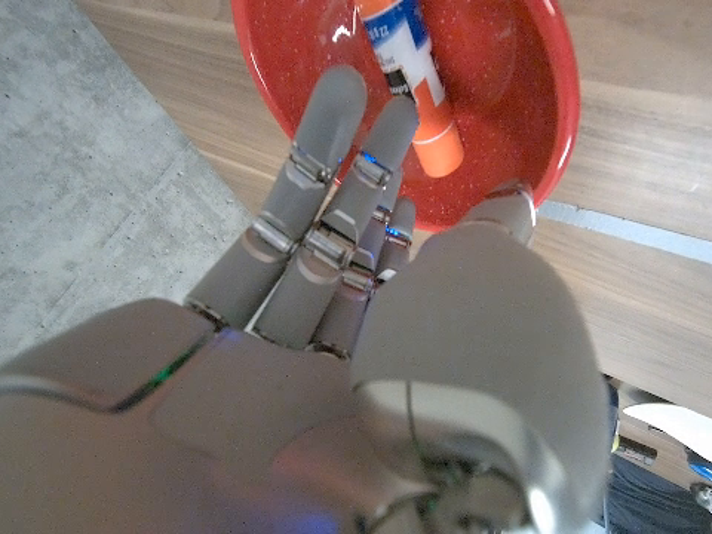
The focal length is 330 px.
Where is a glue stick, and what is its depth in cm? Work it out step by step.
Pixel: (399, 39)
Edge pixels: (391, 91), (438, 76)
Size in the image = sqrt((438 - 391)^2 + (91 - 76)^2) = 49 px
Physical size ≈ 2.4 cm
Depth = focal length * physical size / size in the image = 330 * 2.4 / 49 = 16.2 cm
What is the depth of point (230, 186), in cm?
50.5
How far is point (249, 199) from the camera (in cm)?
51.2
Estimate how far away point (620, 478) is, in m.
1.21
